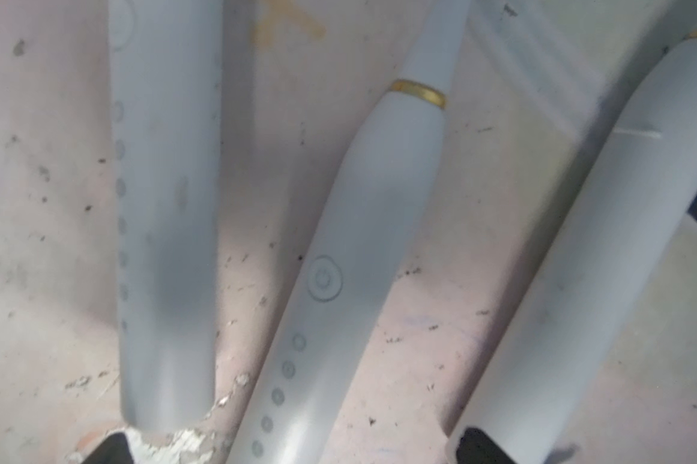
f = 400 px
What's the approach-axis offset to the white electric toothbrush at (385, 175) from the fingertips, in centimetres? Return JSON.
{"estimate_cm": 3.3}
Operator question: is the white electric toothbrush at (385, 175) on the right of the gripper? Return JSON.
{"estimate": true}
